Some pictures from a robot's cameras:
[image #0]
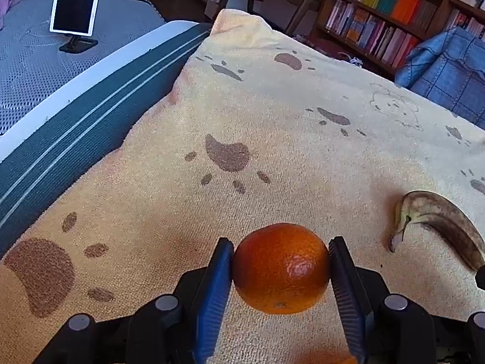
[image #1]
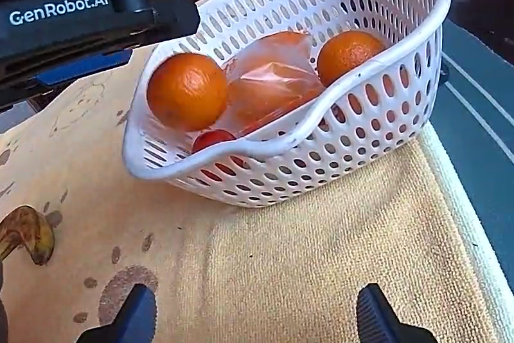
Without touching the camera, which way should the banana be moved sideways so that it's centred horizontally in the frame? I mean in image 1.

right

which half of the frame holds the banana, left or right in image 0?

right

